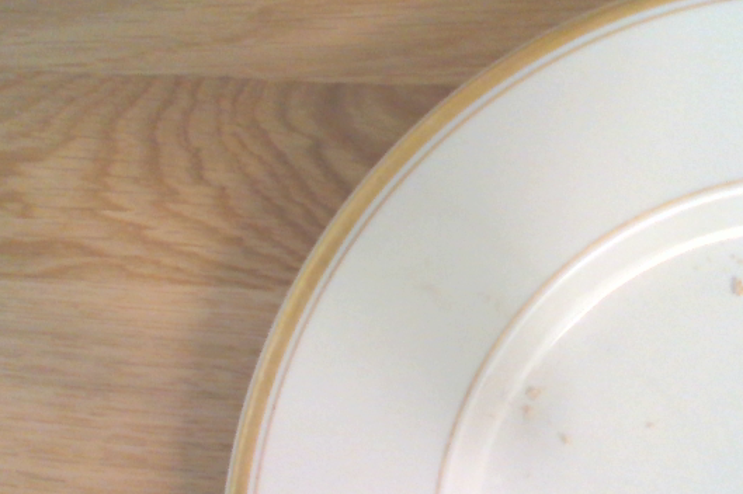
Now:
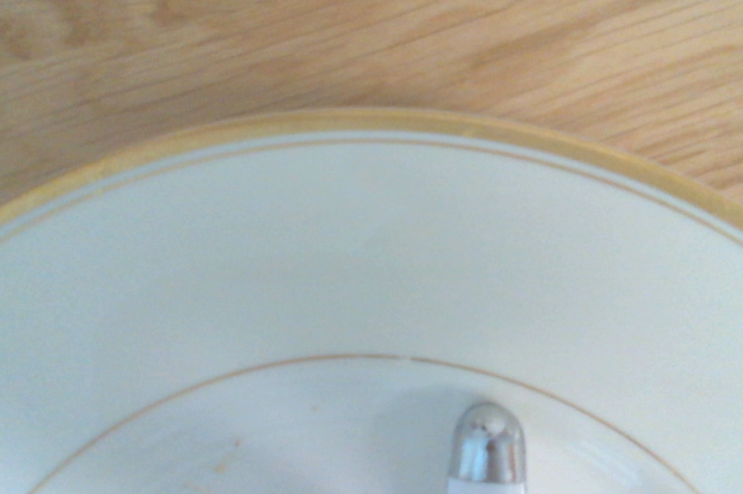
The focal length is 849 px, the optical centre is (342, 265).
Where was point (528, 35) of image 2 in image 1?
out of view
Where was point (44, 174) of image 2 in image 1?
out of view
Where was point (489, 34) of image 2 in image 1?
out of view
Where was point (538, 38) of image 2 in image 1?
out of view
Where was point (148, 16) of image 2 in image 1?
out of view
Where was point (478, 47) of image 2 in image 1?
out of view
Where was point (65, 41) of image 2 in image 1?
out of view
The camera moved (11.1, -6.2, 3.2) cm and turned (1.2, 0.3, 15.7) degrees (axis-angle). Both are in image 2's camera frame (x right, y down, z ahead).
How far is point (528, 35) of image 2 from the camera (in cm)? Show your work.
Match in image 1: out of view, so can't triangulate
Depth ≈ 16.7 cm
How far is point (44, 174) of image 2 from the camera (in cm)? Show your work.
Match in image 1: out of view, so can't triangulate
Depth ≈ 17.3 cm
